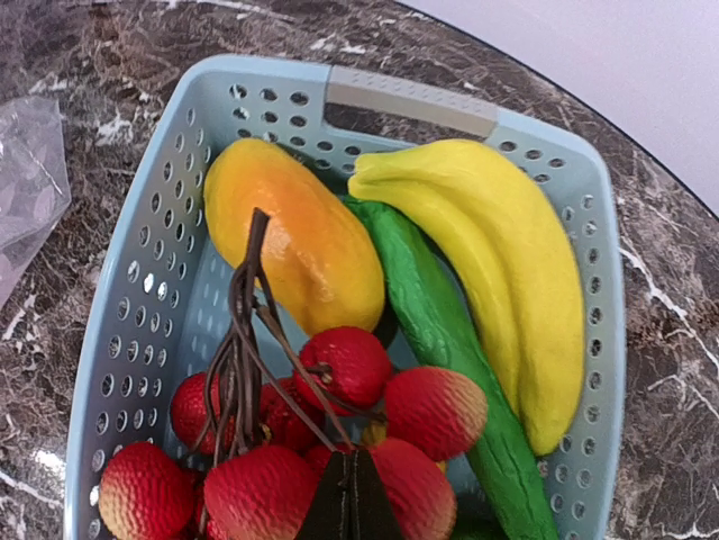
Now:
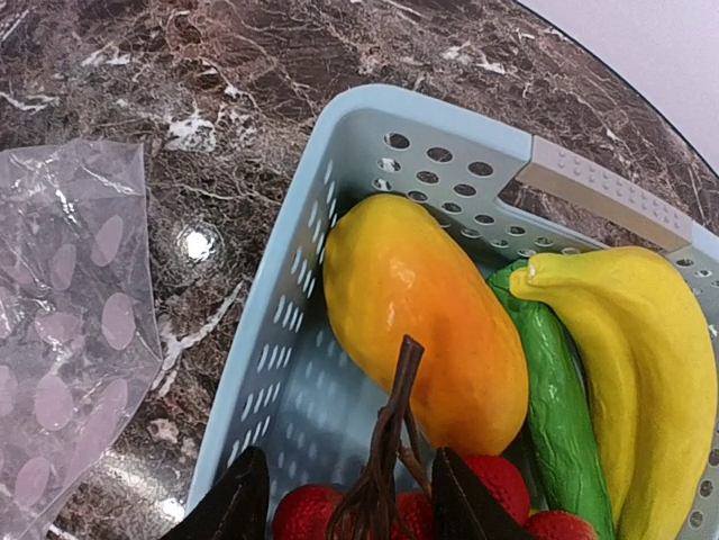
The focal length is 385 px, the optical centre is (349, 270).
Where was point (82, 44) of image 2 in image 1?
[28, 76]
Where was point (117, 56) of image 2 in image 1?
[56, 83]
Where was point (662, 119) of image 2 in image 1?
[526, 69]
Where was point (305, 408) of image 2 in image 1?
[205, 322]
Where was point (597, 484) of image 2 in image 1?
[473, 356]
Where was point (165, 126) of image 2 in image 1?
[95, 129]
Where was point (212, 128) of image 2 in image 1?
[130, 126]
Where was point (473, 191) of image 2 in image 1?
[304, 121]
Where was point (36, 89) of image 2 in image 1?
out of view
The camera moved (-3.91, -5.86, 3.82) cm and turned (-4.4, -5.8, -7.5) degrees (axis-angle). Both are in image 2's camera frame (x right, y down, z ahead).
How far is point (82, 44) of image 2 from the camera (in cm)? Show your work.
Same point in image 1: (28, 76)
Lens distortion: too large to triangulate
Depth by eye ≈ 20.5 cm
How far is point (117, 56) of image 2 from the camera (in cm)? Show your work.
Same point in image 1: (56, 83)
Lens distortion: too large to triangulate
Depth by eye ≈ 20.3 cm
